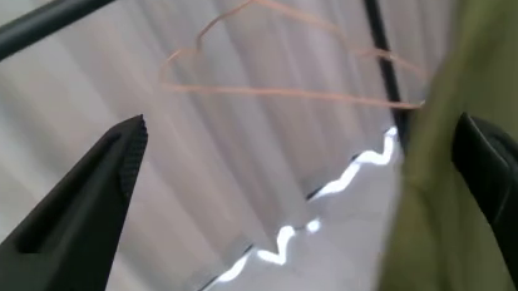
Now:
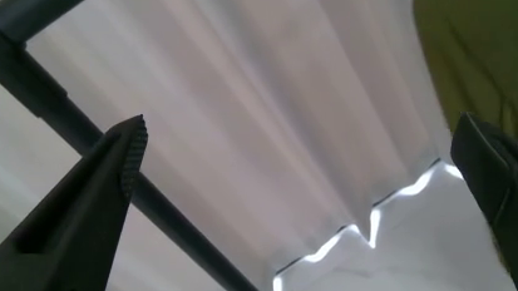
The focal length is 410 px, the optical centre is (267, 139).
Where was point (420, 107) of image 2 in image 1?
[226, 201]
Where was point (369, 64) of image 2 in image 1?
[173, 167]
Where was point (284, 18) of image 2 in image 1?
[84, 130]
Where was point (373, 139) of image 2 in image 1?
[185, 233]
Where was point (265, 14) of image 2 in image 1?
[64, 127]
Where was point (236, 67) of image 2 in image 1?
[35, 176]
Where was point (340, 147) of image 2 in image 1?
[153, 243]
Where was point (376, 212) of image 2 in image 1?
out of view
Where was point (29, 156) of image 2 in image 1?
out of view
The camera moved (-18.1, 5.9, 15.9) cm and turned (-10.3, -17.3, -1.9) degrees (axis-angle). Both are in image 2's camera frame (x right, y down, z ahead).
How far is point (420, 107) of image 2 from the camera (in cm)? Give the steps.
Match in image 1: (226, 201)
Lens distortion: small
With the camera's turn undone = (226, 201) rotated by (10.3, 17.3, 1.9) degrees = (350, 127)
Disparity in x = 350 - 420 = -70 px
Pixels from centre = 350 - 267 = 83 px
Depth = (focal length * move right - pixels from centre * move ahead) / disparity = (410 * (-18.1) - 83 * 15.9) / (-70) = (-7421 - 1319.7) / (-70) = -8740.7 / (-70) = 124.9 cm
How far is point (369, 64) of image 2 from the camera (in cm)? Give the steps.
Match in image 1: (173, 167)
Lens distortion: small
With the camera's turn undone = (173, 167) rotated by (10.3, 17.3, 1.9) degrees = (299, 92)
Disparity in x = 299 - 369 = -70 px
Pixels from centre = 299 - 267 = 32 px
Depth = (focal length * move right - pixels from centre * move ahead) / disparity = (410 * (-18.1) - 32 * 15.9) / (-70) = (-7421 - 508.8) / (-70) = -7929.8 / (-70) = 113.3 cm
